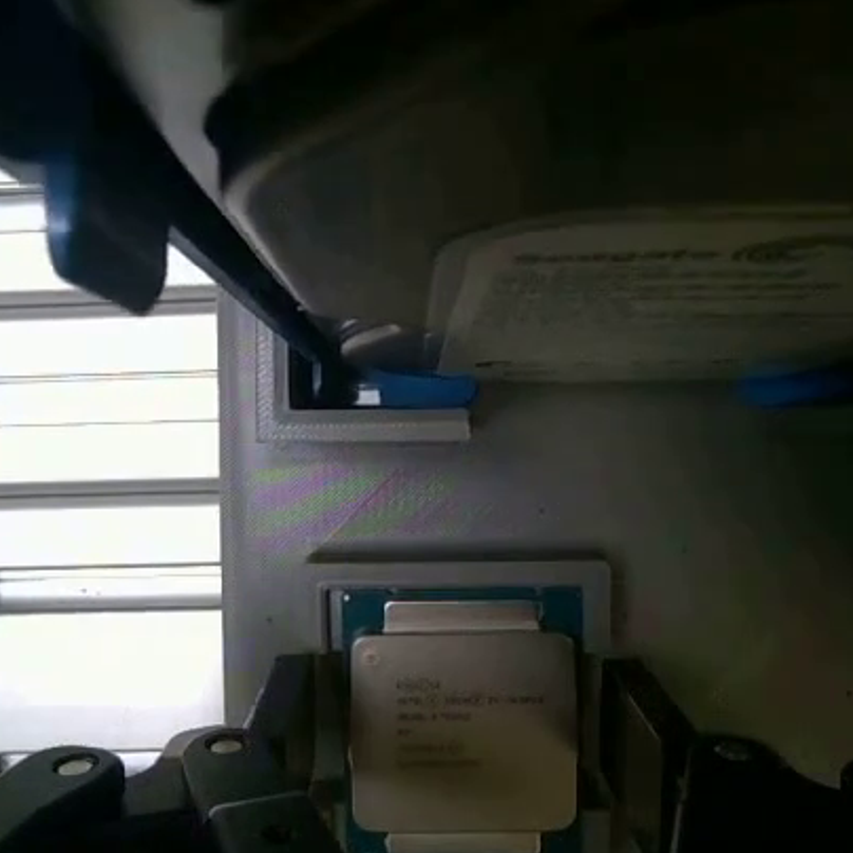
please estimate depth for the small square silvery-grey cpu at (463, 718)
about 151 mm
Could a parallel gripper set to 21 mm close around the small square silvery-grey cpu at (463, 718)? Answer yes or no.
no
